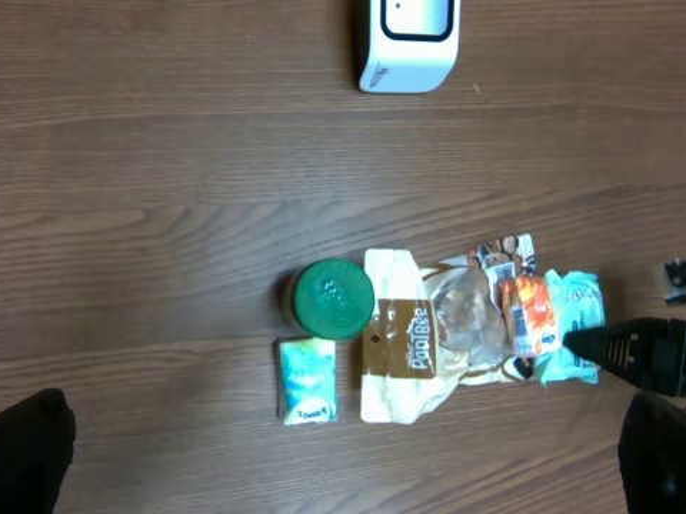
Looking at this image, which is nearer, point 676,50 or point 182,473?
point 182,473

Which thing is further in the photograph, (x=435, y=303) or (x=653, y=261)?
(x=653, y=261)

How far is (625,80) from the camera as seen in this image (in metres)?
0.579

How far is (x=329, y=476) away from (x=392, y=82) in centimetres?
39.2

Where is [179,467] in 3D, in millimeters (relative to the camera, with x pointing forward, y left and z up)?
(407, 146, -188)

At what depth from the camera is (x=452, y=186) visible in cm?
50.3

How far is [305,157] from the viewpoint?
46.3 centimetres

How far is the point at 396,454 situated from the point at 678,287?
0.309 meters

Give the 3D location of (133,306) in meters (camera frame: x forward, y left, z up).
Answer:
(0.409, 0.188, -0.044)

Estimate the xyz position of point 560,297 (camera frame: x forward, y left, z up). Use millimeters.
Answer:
(490, -227, -43)

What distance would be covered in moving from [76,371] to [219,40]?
0.338 meters

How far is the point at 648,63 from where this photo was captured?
23.27 inches

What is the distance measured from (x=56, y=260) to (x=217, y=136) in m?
0.183

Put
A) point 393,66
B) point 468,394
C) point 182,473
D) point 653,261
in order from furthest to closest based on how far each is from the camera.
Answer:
1. point 653,261
2. point 468,394
3. point 393,66
4. point 182,473

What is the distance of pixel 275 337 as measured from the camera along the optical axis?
1.439ft

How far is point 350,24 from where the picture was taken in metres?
0.489

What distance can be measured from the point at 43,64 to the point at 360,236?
0.334 metres

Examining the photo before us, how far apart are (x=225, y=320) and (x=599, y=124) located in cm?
48.8

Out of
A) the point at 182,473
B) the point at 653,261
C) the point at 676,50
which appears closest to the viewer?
the point at 182,473

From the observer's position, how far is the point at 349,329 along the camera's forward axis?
0.372 m

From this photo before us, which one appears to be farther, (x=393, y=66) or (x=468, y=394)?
(x=468, y=394)

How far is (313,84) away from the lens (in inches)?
18.63

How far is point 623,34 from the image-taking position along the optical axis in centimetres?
58.5
